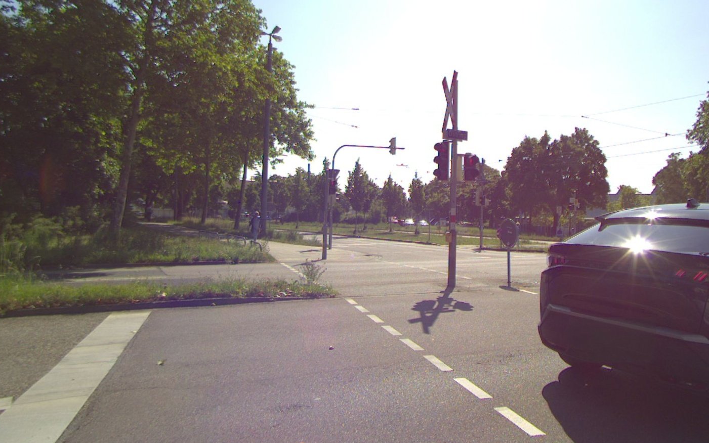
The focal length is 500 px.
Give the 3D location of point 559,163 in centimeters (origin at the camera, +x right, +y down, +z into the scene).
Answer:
(2344, -639, 5630)

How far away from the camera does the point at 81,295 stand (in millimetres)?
7028

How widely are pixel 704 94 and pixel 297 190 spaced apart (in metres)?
44.3

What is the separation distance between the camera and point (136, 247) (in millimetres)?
15877

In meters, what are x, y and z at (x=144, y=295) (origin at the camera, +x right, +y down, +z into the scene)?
(-3.10, 1.04, 7.47)

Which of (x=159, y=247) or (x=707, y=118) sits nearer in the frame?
(x=159, y=247)

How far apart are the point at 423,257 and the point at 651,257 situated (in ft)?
49.9

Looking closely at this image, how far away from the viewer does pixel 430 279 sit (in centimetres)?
1113

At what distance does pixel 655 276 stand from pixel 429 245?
23.3m

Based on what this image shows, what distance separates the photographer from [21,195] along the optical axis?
2636 cm

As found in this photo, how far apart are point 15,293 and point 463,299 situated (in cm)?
664

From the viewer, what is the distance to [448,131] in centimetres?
1067

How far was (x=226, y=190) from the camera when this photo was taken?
244ft

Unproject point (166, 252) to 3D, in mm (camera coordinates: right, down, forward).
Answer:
(-5892, 924, 15748)

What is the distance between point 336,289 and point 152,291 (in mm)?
3088

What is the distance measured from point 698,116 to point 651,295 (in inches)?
2261

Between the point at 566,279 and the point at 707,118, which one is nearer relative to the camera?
the point at 566,279

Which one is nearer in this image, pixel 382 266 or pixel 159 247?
pixel 382 266

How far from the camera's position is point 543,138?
195 feet

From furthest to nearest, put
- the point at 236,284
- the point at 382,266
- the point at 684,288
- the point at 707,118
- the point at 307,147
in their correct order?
the point at 707,118 > the point at 307,147 > the point at 382,266 > the point at 236,284 > the point at 684,288

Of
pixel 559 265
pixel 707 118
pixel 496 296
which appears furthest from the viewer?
pixel 707 118

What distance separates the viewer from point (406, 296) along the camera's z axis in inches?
340

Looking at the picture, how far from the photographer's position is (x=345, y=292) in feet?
28.9
